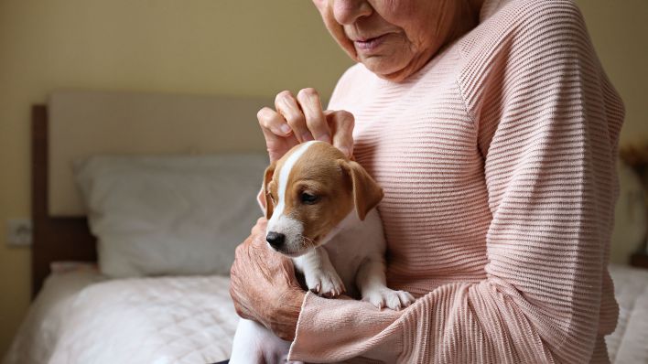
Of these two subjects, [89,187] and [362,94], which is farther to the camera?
[89,187]

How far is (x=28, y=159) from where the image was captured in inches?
103

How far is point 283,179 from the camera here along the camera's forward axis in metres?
1.03

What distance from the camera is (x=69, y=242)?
2.66 metres

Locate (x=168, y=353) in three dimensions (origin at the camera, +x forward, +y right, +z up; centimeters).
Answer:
(151, -36, -40)

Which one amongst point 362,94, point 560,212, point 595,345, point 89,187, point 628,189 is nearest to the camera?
point 560,212

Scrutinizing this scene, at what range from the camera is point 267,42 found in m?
2.87

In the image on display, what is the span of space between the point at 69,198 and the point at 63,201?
25 mm

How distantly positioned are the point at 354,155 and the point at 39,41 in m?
1.89

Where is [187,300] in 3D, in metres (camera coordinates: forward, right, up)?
(2.01, -0.42, -0.36)

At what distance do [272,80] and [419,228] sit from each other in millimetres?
1979

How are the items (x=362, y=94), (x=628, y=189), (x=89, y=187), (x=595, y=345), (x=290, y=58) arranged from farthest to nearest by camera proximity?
(x=628, y=189), (x=290, y=58), (x=89, y=187), (x=362, y=94), (x=595, y=345)

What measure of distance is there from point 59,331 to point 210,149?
3.34 feet

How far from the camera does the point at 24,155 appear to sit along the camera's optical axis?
2617 millimetres

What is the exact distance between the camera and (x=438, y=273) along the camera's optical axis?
107 centimetres

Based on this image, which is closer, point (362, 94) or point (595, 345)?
point (595, 345)

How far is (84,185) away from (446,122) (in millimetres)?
1856

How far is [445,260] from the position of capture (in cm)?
105

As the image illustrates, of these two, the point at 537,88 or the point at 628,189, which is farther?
the point at 628,189

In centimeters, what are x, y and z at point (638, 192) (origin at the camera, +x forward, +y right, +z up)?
(349, 168, -6)

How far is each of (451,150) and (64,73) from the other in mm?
2077

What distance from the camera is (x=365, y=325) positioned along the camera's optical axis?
938mm

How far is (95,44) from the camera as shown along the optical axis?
2633 millimetres
